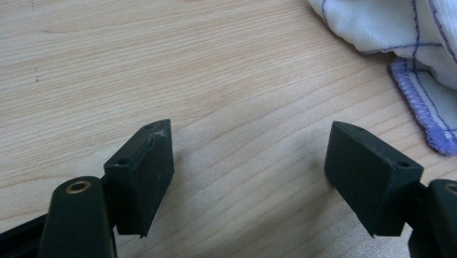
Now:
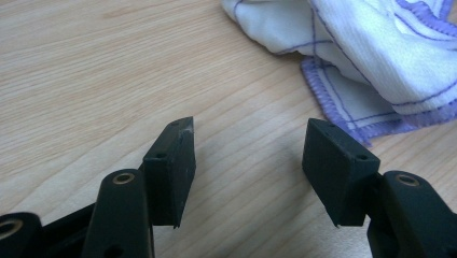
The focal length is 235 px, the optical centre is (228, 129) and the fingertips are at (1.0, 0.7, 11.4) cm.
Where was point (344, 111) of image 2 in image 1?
[439, 119]
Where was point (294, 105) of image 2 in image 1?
[383, 107]
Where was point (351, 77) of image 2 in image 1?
[450, 85]
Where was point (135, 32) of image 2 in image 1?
[216, 18]
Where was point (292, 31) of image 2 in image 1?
[391, 31]
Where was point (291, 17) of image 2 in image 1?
[390, 16]
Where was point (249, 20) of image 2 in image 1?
[339, 16]
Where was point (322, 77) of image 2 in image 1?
[414, 82]
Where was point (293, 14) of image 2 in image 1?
[393, 13]
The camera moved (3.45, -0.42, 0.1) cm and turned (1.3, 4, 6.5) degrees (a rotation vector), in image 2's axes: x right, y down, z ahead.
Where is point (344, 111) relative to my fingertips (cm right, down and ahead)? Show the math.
In image 1: (439, 119)
Lens distortion: small
Without the rotation = (439, 119) rotated by (-1.3, -4, -6.5) degrees = (409, 103)
Shift in x = 409 − 344 = 65 px
Pixels from centre = 409 − 228 = 181 px
Depth = (focal length × move right − pixels from centre × move ahead) / shift = (235 × 3.45 − 181 × 0.1) / 65 = (810.75 − 18.1) / 65 = 792.65 / 65 = 12.2 cm
Right of the camera = (x − centre x) × depth / focal length = (344 − 228) × 12.2 / 235 = 6.0 cm
Down from the camera = (y − centre y) × depth / focal length = (111 − 129) × 12.2 / 235 = -0.9 cm
From the fingertips = (right, down, depth) − fingertips = (6.0, -0.9, 12.2) − (1.0, 0.7, 11.4) = (5.0, -1.6, 0.8) cm
Between the fingers? no
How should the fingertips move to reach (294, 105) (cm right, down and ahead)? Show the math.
In image 1: (383, 107)
Lens distortion: small
Without the rotation = (383, 107) rotated by (-1.3, -4, -6.5) degrees = (357, 97)
Shift in x = 357 − 294 = 63 px
Pixels from centre = 357 − 228 = 129 px
Depth = (focal length × move right − pixels from centre × move ahead) / shift = (235 × 3.45 − 129 × 0.1) / 63 = (810.75 − 12.9) / 63 = 797.85 / 63 = 12.7 cm
Right of the camera = (x − centre x) × depth / focal length = (294 − 228) × 12.7 / 235 = 3.6 cm
Down from the camera = (y − centre y) × depth / focal length = (105 − 129) × 12.7 / 235 = -1.3 cm
From the fingertips = (right, down, depth) − fingertips = (3.6, -1.3, 12.7) − (1.0, 0.7, 11.4) = (2.6, -2.0, 1.3) cm
Between the fingers? no
